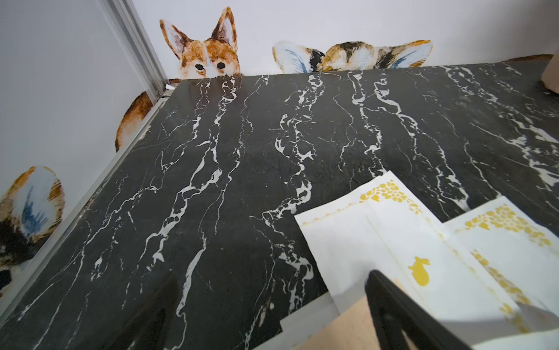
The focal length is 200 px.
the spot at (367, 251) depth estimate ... 15.3 cm
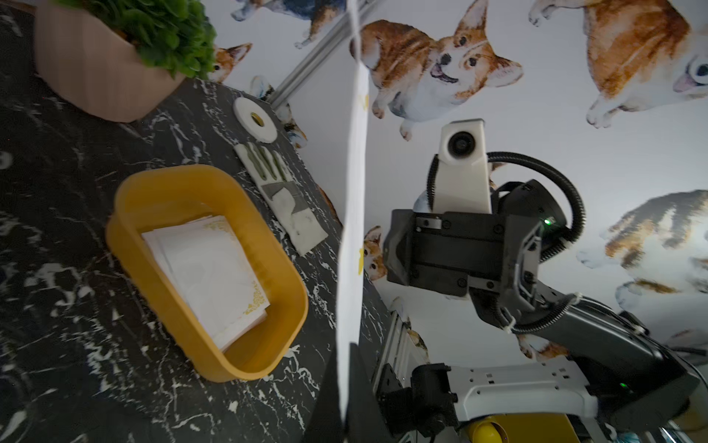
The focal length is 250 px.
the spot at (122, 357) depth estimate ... 22.6 cm
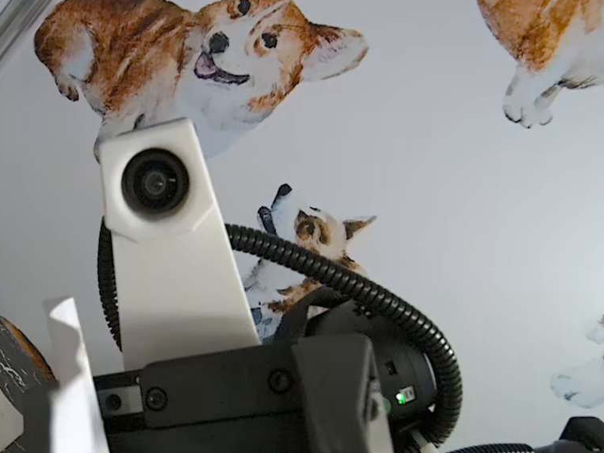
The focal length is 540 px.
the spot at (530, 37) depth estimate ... 73.3 cm
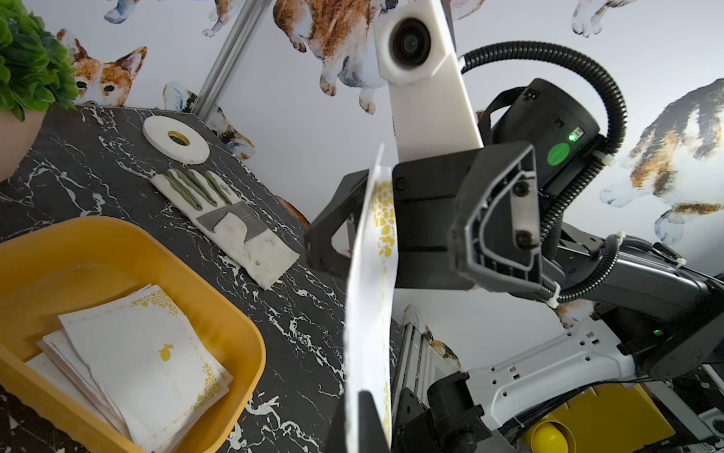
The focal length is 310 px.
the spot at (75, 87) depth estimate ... 31.1 cm
